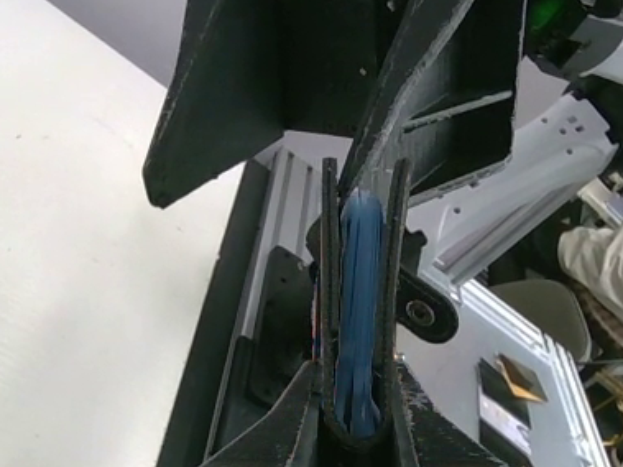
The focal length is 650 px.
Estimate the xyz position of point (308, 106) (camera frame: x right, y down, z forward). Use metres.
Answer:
(-0.001, -0.047, 0.250)

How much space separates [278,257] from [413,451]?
54.2 cm

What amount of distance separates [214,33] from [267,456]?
0.155 meters

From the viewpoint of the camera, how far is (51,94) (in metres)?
0.587

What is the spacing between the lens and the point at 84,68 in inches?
25.61

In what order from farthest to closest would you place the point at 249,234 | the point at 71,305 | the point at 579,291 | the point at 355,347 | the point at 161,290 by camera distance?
the point at 579,291 > the point at 249,234 > the point at 161,290 > the point at 71,305 > the point at 355,347

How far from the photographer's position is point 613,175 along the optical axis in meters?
0.533

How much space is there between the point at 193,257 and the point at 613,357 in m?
1.665

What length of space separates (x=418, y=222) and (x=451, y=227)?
28 mm

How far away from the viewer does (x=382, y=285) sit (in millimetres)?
127

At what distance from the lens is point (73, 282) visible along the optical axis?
459 millimetres

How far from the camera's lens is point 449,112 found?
0.635 ft

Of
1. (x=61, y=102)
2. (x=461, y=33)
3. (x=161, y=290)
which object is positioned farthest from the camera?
(x=61, y=102)

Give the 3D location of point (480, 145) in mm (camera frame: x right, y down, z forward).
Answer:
(57, -29, 215)

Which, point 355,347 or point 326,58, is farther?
point 326,58

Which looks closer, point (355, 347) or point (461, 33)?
point (355, 347)

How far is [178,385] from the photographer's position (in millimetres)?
455

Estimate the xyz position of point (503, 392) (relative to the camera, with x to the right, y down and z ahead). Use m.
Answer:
(0.237, 0.195, 0.765)

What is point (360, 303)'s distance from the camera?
123mm

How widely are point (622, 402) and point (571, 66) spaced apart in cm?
270.2

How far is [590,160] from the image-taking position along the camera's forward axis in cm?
51.2

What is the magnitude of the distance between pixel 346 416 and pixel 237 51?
14.6 centimetres

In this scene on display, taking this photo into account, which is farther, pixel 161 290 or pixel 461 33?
pixel 161 290
